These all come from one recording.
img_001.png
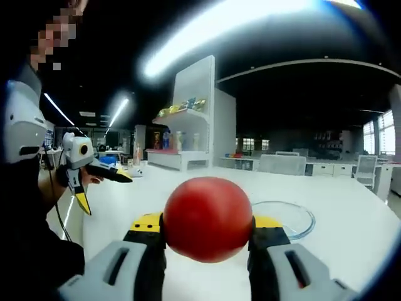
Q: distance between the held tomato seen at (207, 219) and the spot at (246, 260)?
~0.20 metres.

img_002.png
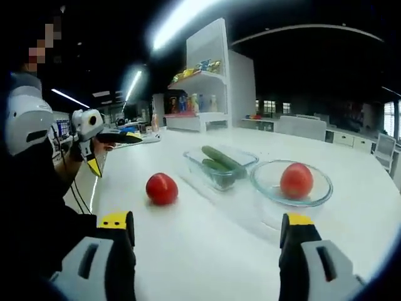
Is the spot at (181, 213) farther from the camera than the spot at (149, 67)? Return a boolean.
False

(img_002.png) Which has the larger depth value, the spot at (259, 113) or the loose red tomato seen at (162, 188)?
The spot at (259, 113).

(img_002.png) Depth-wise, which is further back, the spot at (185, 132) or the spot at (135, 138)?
The spot at (185, 132).

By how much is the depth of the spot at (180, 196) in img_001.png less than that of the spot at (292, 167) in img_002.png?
0.14 metres.

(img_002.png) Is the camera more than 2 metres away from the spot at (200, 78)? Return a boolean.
False

